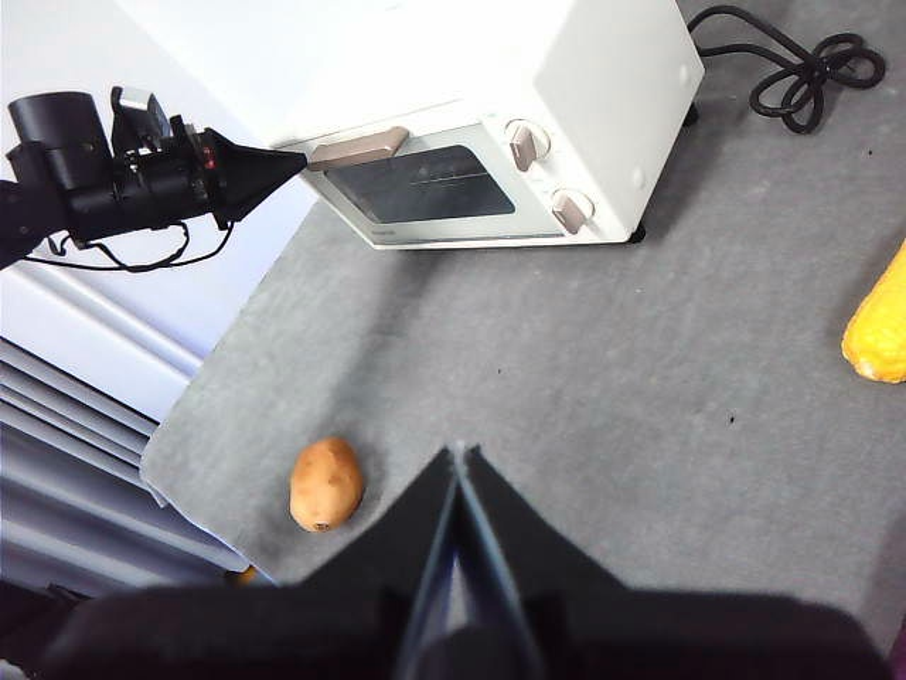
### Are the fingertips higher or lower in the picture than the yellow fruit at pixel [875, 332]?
lower

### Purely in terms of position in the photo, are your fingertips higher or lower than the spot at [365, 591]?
higher

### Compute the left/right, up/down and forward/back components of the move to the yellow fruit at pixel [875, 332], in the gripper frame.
236 mm right; 57 mm down; 227 mm forward

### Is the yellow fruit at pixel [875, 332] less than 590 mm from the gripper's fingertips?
yes

